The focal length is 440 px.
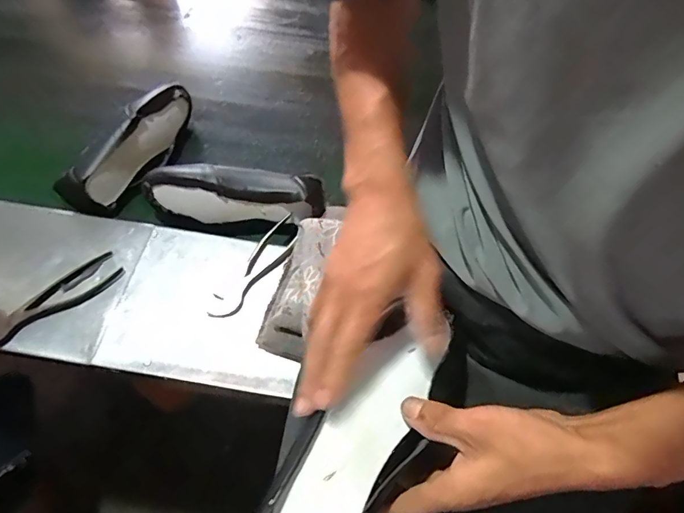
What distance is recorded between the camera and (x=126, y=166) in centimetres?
73.4

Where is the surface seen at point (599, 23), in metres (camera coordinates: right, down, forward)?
(0.123, -0.112, 0.211)

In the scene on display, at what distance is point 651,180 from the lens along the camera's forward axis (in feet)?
0.756

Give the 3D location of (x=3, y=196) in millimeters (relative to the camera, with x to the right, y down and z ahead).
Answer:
(-600, -107, 795)

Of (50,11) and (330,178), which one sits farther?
(50,11)

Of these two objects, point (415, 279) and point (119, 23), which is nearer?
point (415, 279)

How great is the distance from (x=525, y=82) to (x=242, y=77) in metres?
0.812

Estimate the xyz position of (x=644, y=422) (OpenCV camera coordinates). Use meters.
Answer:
(0.216, 0.119, 0.312)

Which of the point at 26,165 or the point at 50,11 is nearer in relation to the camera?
the point at 26,165

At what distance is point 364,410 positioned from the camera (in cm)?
35.7

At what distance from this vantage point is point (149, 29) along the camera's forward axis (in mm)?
1288

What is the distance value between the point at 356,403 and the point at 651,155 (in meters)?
0.261

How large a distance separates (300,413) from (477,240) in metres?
0.202

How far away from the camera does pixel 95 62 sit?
1240 millimetres

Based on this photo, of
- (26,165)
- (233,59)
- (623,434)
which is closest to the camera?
(623,434)

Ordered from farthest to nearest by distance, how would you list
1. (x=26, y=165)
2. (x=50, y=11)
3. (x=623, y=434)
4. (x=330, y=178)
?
(x=50, y=11) → (x=26, y=165) → (x=330, y=178) → (x=623, y=434)

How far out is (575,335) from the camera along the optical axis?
0.361 meters

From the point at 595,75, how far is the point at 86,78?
1.364 meters

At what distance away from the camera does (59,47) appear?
117.9cm

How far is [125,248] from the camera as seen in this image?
2.209 ft

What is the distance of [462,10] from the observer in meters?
0.281

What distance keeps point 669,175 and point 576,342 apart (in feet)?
0.605

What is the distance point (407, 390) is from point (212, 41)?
94.7cm
